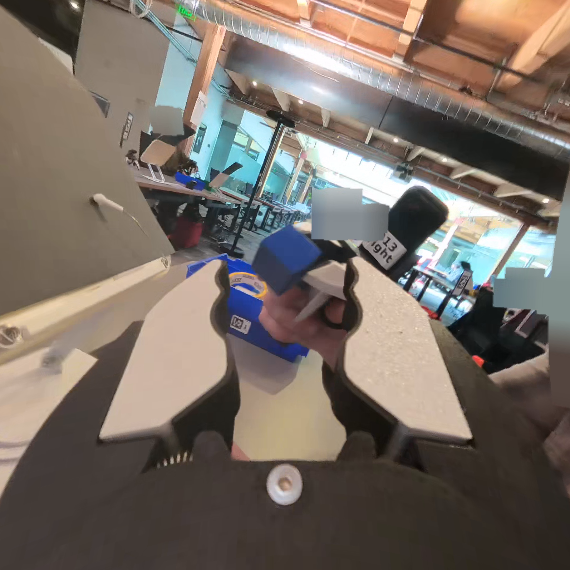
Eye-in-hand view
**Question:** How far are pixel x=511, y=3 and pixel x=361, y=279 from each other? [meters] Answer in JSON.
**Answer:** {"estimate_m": 4.244}

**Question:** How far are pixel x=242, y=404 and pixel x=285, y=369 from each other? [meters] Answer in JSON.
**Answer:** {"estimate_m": 0.146}

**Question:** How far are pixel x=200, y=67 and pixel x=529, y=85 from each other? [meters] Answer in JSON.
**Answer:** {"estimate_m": 4.118}

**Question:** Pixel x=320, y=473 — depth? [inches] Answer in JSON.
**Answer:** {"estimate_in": 2.0}

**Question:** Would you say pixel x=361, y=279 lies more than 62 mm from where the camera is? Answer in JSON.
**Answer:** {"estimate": true}

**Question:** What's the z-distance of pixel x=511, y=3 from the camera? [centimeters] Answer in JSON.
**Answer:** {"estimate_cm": 268.7}

